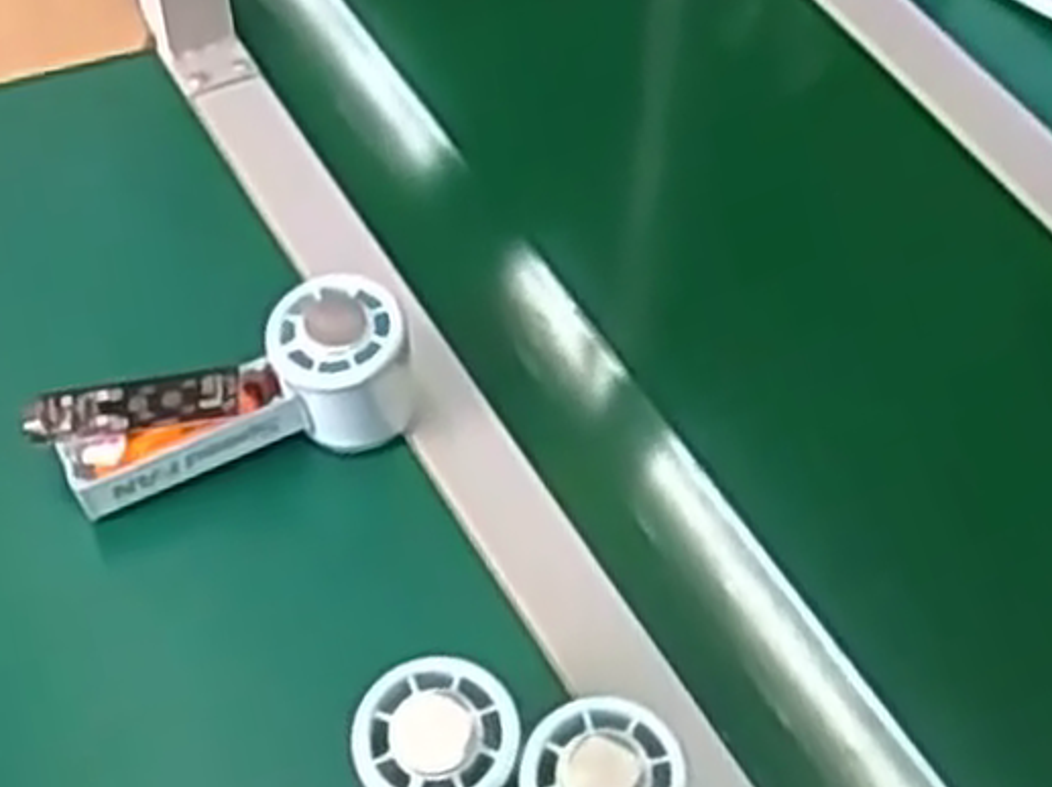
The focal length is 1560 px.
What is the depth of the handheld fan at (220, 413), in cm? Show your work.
Endpoints: (66, 484), (407, 334)
Physical span ≈ 15.4 cm
Span in the image = √((407 - 66)² + (484 - 334)²) = 373 px
Depth = focal length × physical span / span in the image = 1560 × 15.4 / 373 = 64.4 cm
